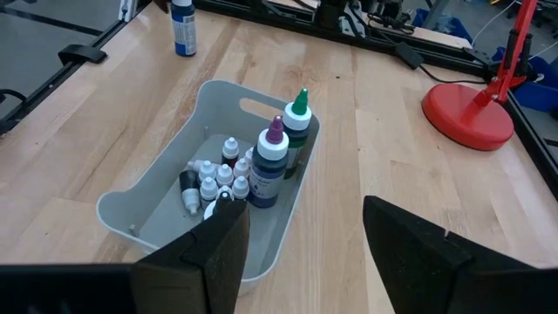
To end up at the blue bottle seen at (185, 44), should the purple bottle seen at (270, 155) be nudged left or right? Answer: left
If the robot picked up the cap seen at (231, 144) and carried it to the blue bottle seen at (185, 44), would that object end up farther from the camera or closer to it than where it started? Answer: farther
Which way across the photo must the blue bottle seen at (185, 44) be dragged so that it reaches the green-tipped bottle seen at (297, 114)? Answer right or left. Answer: right
Imagine the robot picked up the purple bottle seen at (270, 155) and placed it at the blue bottle seen at (185, 44). Would it have moved the object closer to the camera or farther from the camera? Answer: farther
Is the width of the purple bottle seen at (270, 155) greater than 2 centimeters? Answer yes or no. Answer: yes
If the robot picked up the blue bottle seen at (185, 44), which way would it have to carry it in the image to reach the green-tipped bottle seen at (297, 114), down or up? Answer: down
If the blue bottle seen at (185, 44) stays put, does the green-tipped bottle seen at (297, 114) need a nudge closer to the camera or farther from the camera to meet it? Answer: farther
